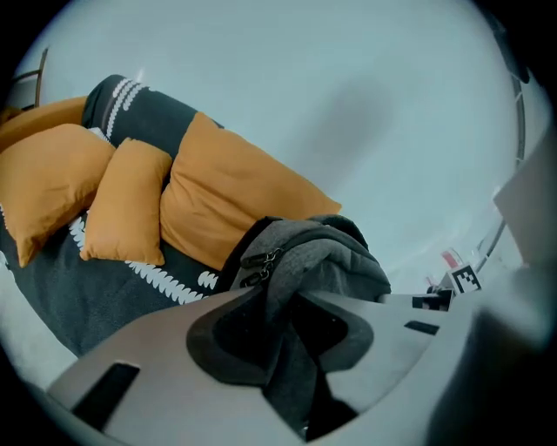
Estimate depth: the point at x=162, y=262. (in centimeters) 26.1 cm
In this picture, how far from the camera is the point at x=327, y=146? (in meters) 0.398 m
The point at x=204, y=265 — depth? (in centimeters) 33.3 cm
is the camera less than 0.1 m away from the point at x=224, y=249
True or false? False
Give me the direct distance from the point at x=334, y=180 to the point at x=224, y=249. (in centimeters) 45.1 cm
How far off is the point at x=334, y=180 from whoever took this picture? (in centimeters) 47.0 cm
